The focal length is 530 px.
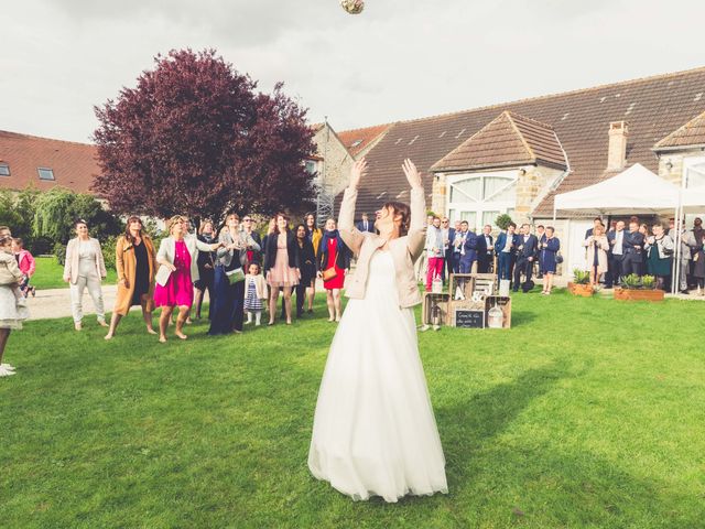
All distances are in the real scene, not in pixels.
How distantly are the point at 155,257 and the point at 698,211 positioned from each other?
1548cm

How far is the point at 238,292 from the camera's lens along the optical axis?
9664mm

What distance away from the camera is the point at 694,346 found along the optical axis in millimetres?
8547

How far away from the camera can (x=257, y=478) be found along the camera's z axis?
414 cm

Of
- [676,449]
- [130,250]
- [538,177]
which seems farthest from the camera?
[538,177]

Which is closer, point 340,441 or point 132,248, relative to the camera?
point 340,441

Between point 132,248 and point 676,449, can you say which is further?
point 132,248

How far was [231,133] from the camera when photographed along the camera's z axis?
79.7 ft

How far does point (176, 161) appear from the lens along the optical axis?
22.7 meters

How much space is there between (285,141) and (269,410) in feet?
70.6

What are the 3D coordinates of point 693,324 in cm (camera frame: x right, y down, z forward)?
(675, 119, 1045)

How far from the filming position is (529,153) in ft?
69.8

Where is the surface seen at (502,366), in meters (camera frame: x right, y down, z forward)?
(2.09, 1.42, 7.33)

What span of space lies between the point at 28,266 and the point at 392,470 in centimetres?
1266

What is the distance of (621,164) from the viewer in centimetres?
2136

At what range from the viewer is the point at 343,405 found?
3.81 metres

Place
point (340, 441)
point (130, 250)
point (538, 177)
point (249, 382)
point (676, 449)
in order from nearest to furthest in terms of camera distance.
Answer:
point (340, 441) < point (676, 449) < point (249, 382) < point (130, 250) < point (538, 177)

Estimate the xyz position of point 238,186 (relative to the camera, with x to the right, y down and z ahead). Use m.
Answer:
(-5.12, -3.49, 23.69)

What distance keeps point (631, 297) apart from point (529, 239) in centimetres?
349

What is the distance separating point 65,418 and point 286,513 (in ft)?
9.96

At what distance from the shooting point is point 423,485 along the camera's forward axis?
3.76 meters

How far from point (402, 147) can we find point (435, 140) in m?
2.37

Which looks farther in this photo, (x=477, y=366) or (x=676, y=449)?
(x=477, y=366)
